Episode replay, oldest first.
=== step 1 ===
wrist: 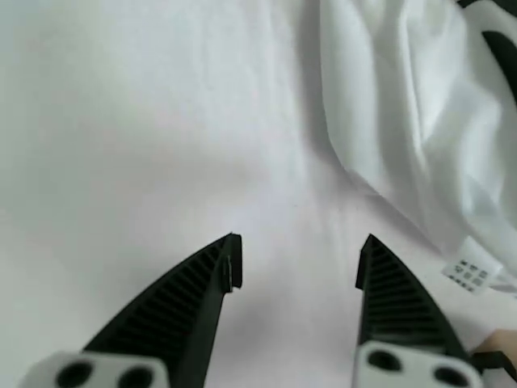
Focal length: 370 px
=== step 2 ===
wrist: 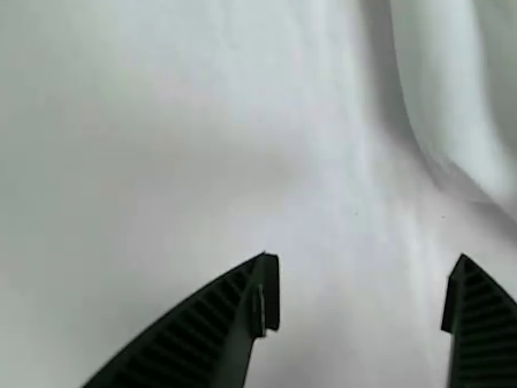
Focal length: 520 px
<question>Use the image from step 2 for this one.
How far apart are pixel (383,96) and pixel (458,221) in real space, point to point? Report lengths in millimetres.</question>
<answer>51</answer>
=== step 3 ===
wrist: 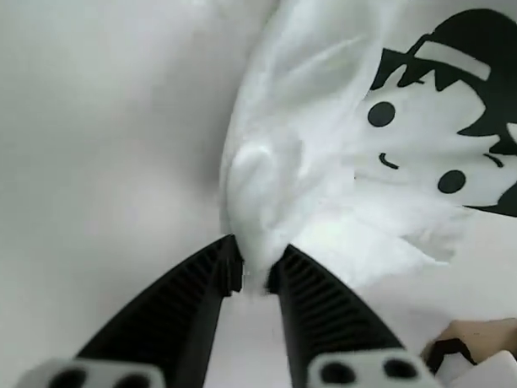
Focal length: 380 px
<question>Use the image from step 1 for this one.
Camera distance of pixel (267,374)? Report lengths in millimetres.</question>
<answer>219</answer>
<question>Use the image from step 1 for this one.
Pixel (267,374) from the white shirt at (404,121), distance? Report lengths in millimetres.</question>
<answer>162</answer>
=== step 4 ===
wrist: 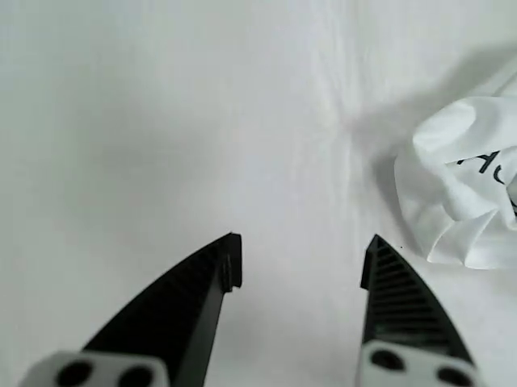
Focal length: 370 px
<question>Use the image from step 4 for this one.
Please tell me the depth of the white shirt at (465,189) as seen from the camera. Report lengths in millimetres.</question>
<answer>225</answer>
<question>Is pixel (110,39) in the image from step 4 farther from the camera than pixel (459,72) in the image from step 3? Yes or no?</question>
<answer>Yes</answer>
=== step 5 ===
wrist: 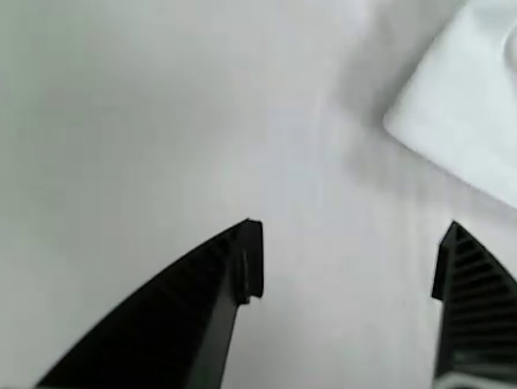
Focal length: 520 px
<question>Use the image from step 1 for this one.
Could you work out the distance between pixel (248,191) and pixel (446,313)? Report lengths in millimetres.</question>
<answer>120</answer>
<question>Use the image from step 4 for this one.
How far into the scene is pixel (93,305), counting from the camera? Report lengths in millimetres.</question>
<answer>309</answer>
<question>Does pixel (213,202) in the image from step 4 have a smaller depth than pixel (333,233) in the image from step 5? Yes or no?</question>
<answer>No</answer>
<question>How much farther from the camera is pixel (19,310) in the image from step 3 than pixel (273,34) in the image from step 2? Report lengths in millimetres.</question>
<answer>77</answer>
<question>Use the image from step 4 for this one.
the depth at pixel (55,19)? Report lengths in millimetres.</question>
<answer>282</answer>
